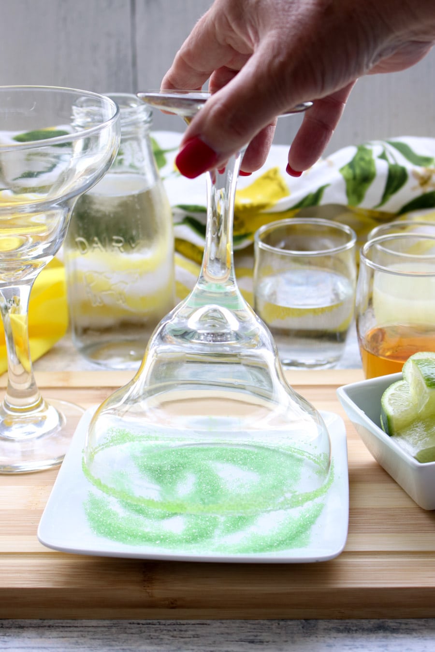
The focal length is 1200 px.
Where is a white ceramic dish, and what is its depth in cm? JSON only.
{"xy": [87, 542], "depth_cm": 52.4}
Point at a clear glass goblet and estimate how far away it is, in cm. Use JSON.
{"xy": [207, 401], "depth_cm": 57.2}
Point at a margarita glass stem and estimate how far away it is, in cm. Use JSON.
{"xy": [220, 229], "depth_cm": 54.4}
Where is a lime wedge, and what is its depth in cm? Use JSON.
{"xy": [397, 408], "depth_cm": 57.8}
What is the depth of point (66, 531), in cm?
53.1
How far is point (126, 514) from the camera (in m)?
0.54
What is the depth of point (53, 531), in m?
0.53
